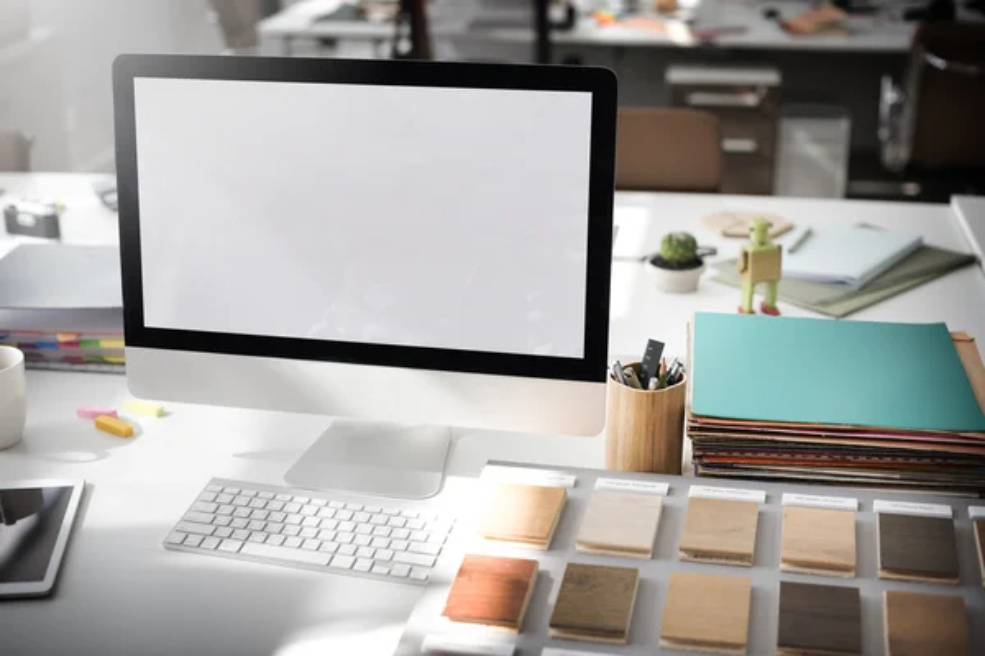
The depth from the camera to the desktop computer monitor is 191 centimetres.
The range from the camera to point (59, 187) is 299 centimetres.
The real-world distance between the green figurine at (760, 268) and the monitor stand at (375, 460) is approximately 56 centimetres.
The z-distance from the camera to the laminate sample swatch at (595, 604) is 169 centimetres.
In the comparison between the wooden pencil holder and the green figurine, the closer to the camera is the wooden pencil holder.
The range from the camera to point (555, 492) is 185 centimetres.
